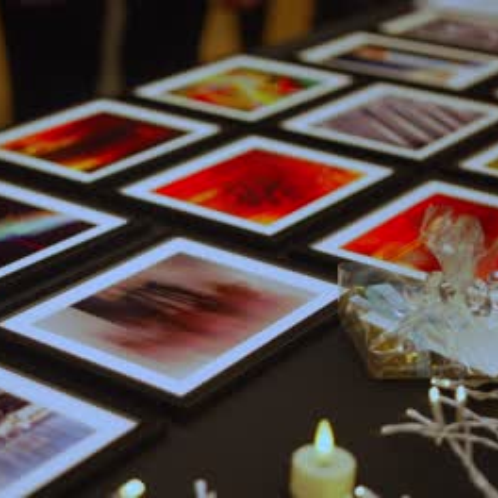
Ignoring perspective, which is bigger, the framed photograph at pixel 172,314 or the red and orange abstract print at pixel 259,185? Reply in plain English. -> The framed photograph, at its longest.
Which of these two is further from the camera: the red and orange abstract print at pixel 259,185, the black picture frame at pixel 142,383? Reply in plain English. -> The red and orange abstract print is more distant.
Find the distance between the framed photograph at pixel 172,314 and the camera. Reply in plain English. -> About 1.64 m.
